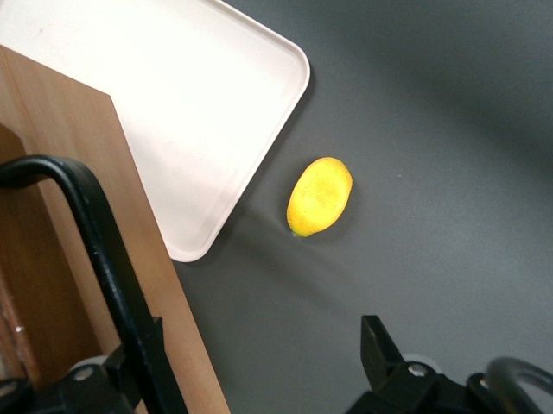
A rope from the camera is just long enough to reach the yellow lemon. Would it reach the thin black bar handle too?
yes

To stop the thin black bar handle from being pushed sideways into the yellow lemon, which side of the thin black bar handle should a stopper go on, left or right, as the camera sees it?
right

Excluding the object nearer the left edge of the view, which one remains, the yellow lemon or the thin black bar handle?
the yellow lemon

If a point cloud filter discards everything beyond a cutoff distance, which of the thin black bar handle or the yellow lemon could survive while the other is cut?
the thin black bar handle

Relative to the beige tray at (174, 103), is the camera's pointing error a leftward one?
no

